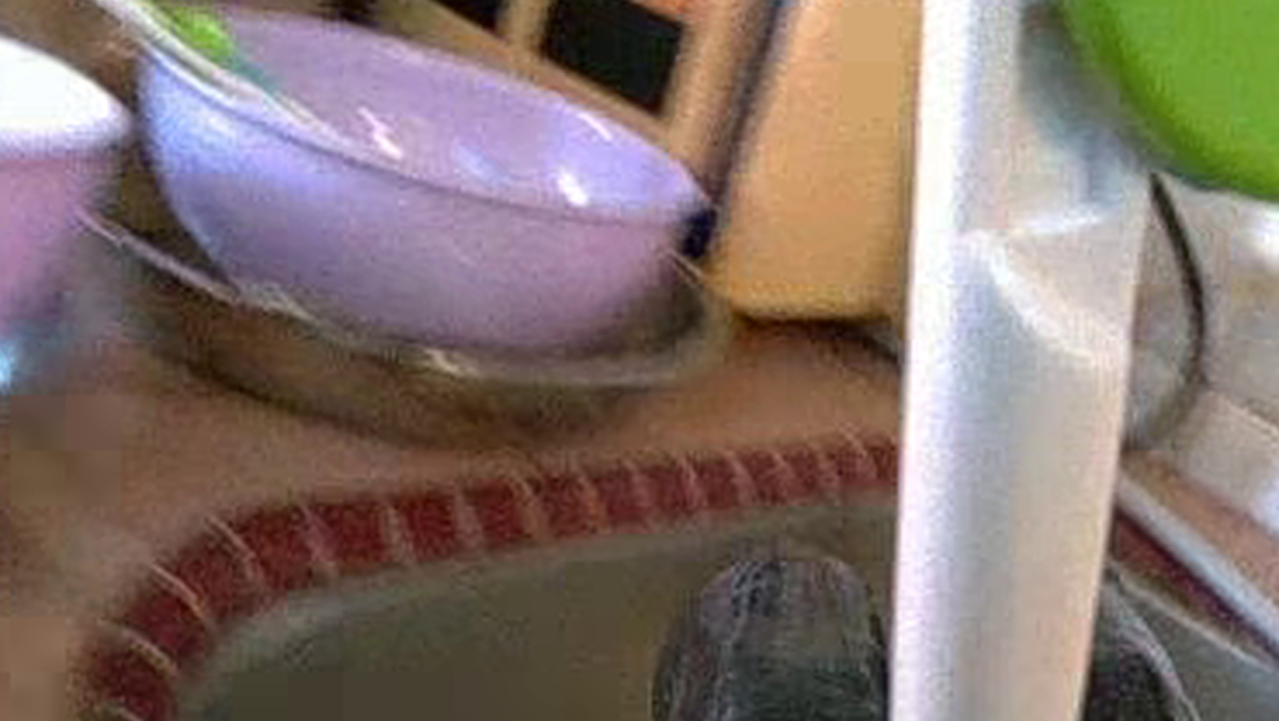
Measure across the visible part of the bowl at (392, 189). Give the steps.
Actual span ~ 13.0 cm
Edges: (143, 106), (669, 281)
Span in pixels = sqrt((669 - 143)**2 + (281 - 106)**2) = 554 px
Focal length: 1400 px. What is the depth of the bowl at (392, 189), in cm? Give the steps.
Depth = focal length * actual span / span in pixels = 1400 * 13.0 / 554 = 32.9 cm
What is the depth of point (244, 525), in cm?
27.3
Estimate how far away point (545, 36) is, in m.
0.46
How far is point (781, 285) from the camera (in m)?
0.45
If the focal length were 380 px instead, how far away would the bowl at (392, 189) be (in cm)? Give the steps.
Depth = focal length * actual span / span in pixels = 380 * 13.0 / 554 = 8.9 cm
